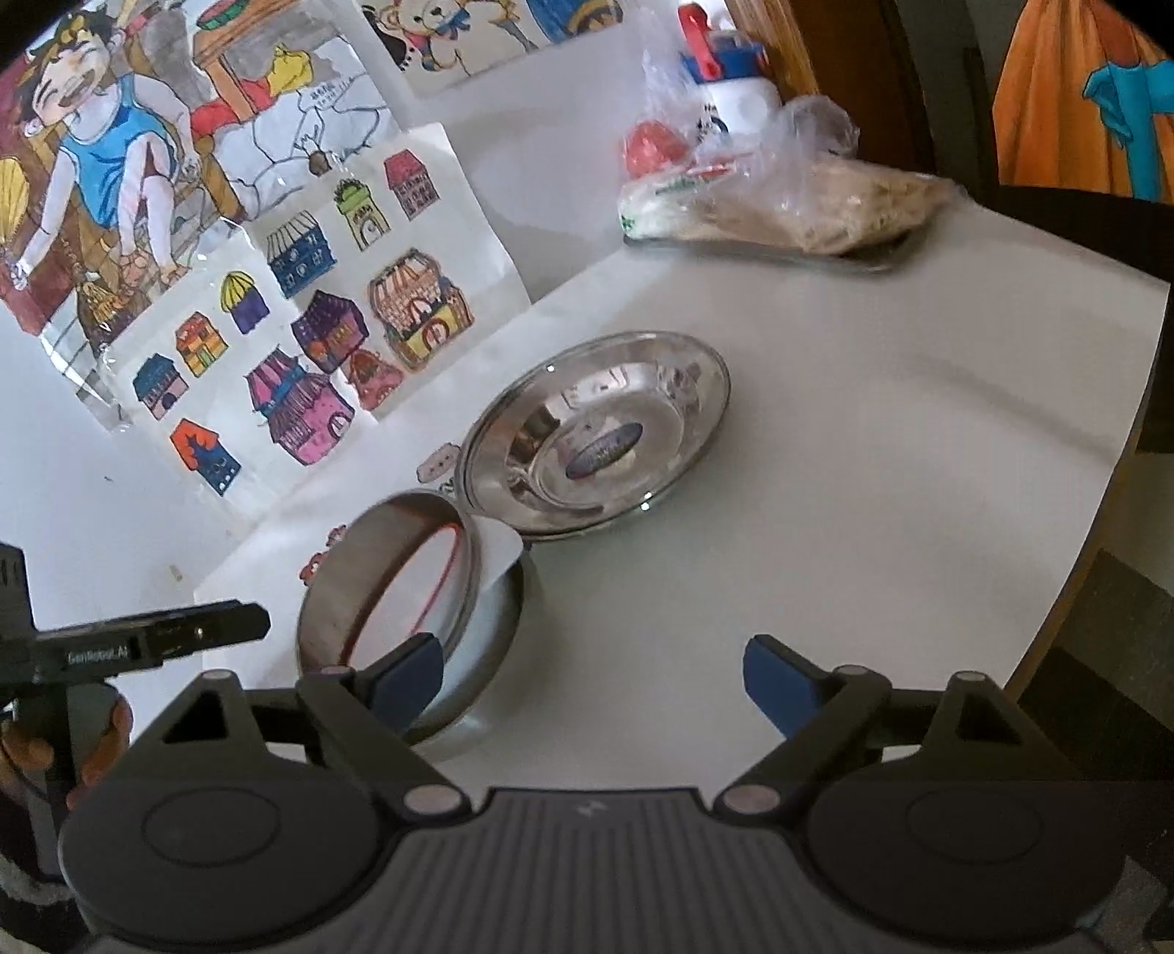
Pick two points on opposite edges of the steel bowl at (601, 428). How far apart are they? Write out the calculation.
Physical size ≈ 16.4 cm
Opposite edges: (456, 488), (729, 381)
Size in the image = √((729 - 456)² + (488 - 381)²) = 293 px
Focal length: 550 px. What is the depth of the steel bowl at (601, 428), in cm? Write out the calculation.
Depth = focal length × physical size / size in the image = 550 × 16.4 / 293 = 30.8 cm
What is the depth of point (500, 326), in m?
0.510
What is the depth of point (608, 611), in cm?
25.1
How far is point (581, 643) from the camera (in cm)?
24.6
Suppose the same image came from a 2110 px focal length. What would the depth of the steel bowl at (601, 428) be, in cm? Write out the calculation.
Depth = focal length × physical size / size in the image = 2110 × 16.4 / 293 = 118.1 cm
